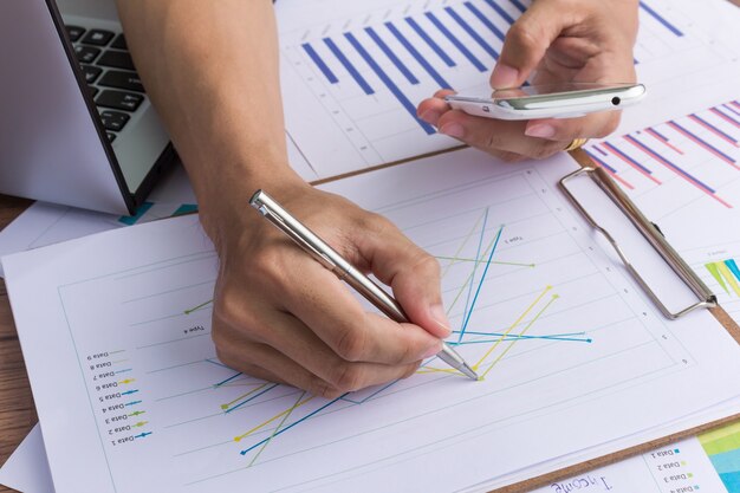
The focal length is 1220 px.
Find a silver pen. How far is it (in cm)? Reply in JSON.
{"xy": [344, 268], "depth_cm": 61.8}
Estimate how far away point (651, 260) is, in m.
0.715
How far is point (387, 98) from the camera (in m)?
0.852
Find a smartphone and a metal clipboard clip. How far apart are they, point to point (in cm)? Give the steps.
Smartphone: pixel (549, 99), depth ≈ 65.9 cm
Metal clipboard clip: pixel (648, 235), depth ≈ 72.7 cm
Gap across the image ≈ 10.0 cm
Depth gap = 72.7 − 65.9 = 6.8 cm
Total distance = √(gap across the image² + depth gap²) = √(10.0² + 6.8²) = 12.1 cm
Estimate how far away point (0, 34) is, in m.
0.663
